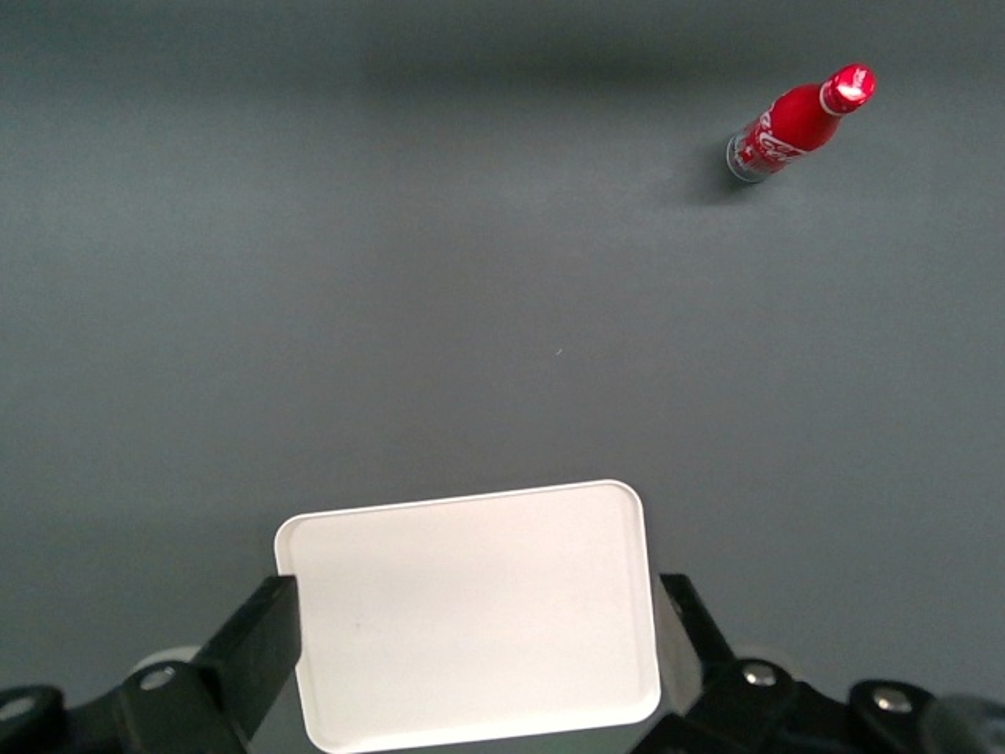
1. The bottle at (804, 117): how wide, in inches?
Close to 1.9 inches.
